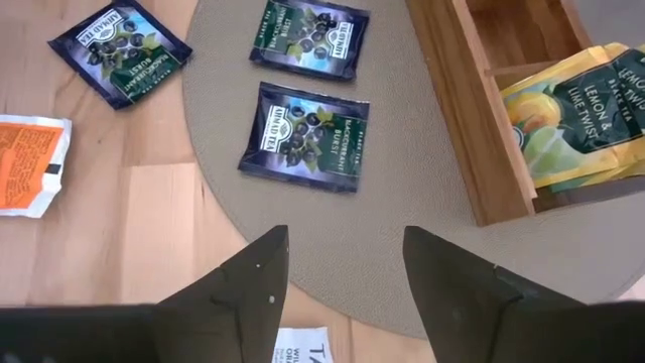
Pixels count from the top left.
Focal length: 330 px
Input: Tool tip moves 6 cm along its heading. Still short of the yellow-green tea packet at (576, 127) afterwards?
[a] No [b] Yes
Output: b
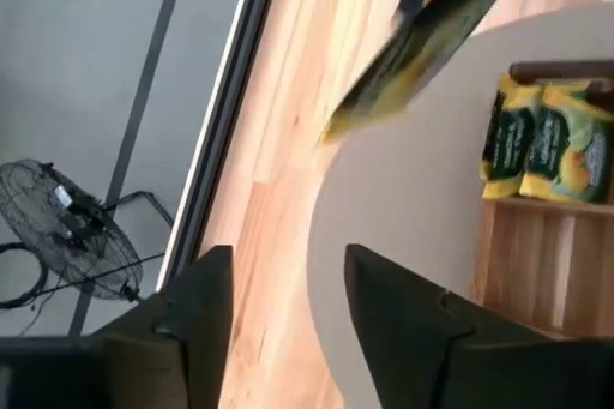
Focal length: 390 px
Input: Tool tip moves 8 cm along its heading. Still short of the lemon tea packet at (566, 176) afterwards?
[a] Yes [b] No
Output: a
